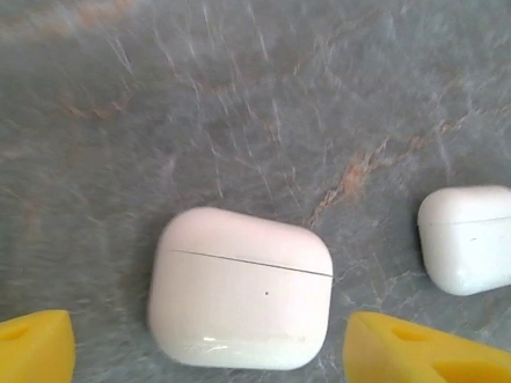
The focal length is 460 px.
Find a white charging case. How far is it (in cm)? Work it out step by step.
Location: (240, 292)
Endpoints: (232, 367), (248, 216)
Apparent size = √((248 − 232)² + (367 − 216)²) = 152 px
Physical size ≈ 4.3 cm
Depth = focal length × physical size / apparent size = 460 × 4.3 / 152 = 13.0 cm
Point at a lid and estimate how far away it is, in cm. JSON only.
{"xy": [477, 204], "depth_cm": 18.9}
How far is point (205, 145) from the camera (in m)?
0.154
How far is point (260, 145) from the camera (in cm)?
16.5
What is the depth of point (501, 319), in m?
0.215
